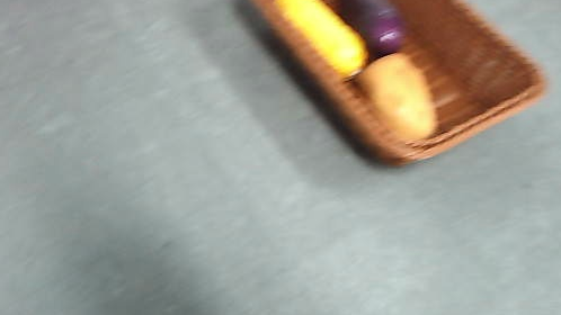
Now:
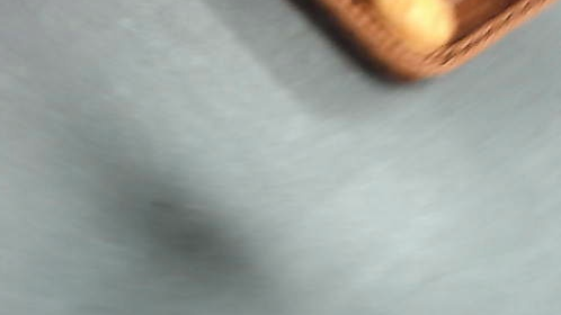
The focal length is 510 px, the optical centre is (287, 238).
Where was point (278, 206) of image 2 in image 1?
[273, 256]
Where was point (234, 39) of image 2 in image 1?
[251, 116]
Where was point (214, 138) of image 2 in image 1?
[224, 194]
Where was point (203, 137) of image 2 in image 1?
[214, 192]
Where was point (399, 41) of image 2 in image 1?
[389, 129]
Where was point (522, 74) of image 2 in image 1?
[491, 169]
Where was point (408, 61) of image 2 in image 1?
[395, 146]
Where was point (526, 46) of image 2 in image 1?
[496, 147]
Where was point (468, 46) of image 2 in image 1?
[446, 139]
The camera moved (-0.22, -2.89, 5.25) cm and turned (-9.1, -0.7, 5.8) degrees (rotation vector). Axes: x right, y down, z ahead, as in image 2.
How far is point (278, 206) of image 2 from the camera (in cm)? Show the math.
In image 1: (273, 256)
Lens distortion: small
With the camera's turn undone = (273, 256) rotated by (9.1, 0.7, -5.8) degrees = (277, 176)
Disparity in y = 176 − 206 = -30 px
Pixels from centre = 176 − 238 = -62 px
Depth = (focal length × move down − pixels from centre × move ahead) ÷ disparity = (510 × (-2.89) − (-62) × 5.25) ÷ (-30) = (-1473.9 − (-325.5)) ÷ (-30) = -1148.4 ÷ (-30) = 38.3 cm
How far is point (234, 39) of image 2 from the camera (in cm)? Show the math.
In image 1: (251, 116)
Lens distortion: small
With the camera's turn undone = (251, 116) rotated by (9.1, 0.7, -5.8) degrees = (239, 31)
Disparity in y = 31 − 39 = -8 px, too small to triangulate
Depth ≈ 44.3 cm
